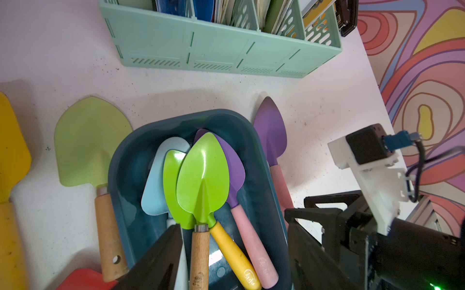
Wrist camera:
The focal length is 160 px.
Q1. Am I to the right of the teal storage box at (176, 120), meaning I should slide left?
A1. Yes.

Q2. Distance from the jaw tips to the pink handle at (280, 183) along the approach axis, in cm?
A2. 15.5 centimetres.

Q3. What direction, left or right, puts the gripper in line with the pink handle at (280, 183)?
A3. Right.

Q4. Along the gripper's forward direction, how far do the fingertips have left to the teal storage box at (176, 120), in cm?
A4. 10.5 centimetres.

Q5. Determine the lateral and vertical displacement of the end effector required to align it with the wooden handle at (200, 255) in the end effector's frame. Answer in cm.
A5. 3.9 centimetres left; 11.4 centimetres down.

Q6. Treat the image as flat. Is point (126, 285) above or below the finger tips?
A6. Below.

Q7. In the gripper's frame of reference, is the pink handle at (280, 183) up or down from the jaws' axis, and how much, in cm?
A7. 9.4 centimetres down.

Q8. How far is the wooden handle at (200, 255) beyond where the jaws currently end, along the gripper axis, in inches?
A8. 2.2 inches.

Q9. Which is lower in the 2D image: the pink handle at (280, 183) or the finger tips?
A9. The finger tips.

